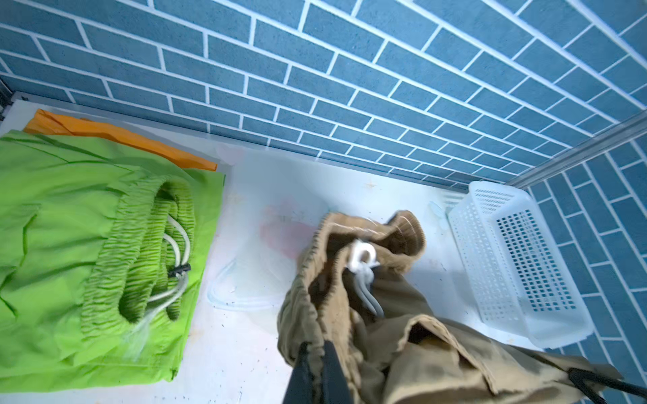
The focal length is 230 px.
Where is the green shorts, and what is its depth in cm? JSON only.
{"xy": [70, 216], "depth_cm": 25.4}
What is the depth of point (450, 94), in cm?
42.5
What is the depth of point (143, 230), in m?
0.261
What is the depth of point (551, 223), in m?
0.641
